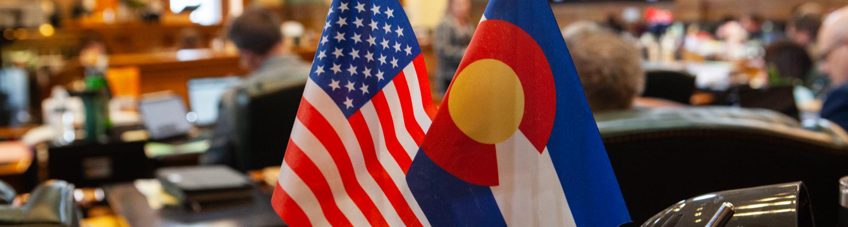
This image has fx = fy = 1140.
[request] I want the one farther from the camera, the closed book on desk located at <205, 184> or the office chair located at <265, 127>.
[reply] office chair
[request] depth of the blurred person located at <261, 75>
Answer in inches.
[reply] 176.8
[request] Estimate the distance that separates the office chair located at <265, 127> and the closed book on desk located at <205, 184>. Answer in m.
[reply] 0.870
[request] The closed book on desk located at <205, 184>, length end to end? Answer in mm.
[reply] 282
